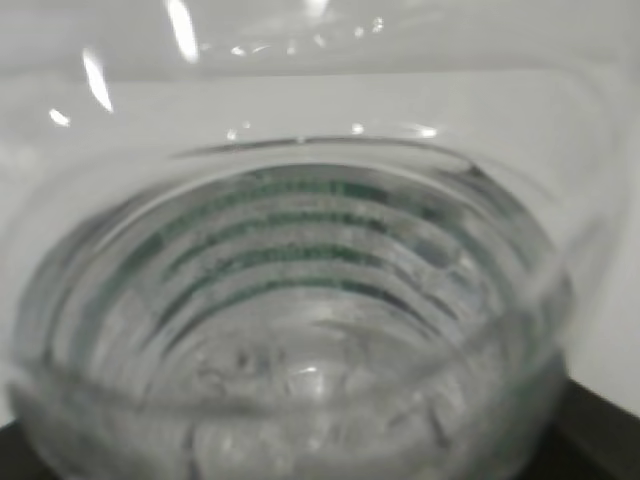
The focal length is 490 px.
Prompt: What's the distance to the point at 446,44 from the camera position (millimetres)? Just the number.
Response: 339

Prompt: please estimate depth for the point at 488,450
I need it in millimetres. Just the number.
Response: 86

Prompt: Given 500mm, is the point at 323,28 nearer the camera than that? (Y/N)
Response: Y

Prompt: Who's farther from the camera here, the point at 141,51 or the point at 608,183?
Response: point at 141,51

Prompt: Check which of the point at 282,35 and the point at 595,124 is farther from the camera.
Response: point at 282,35

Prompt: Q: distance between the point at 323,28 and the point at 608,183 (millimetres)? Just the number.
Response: 211

